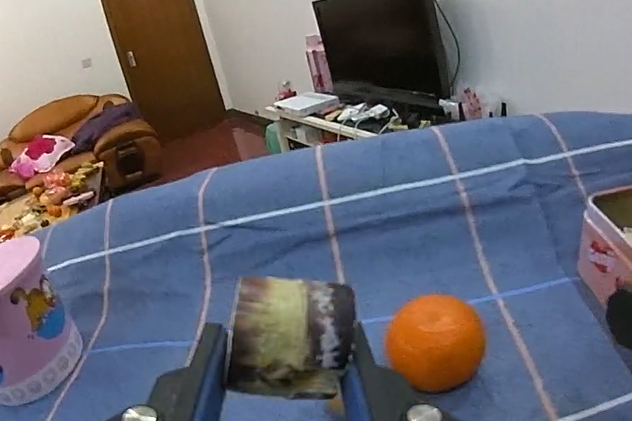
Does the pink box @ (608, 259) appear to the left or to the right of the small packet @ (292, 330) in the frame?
Right.

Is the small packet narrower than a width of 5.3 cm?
Yes.

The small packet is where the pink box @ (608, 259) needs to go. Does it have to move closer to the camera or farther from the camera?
Closer.

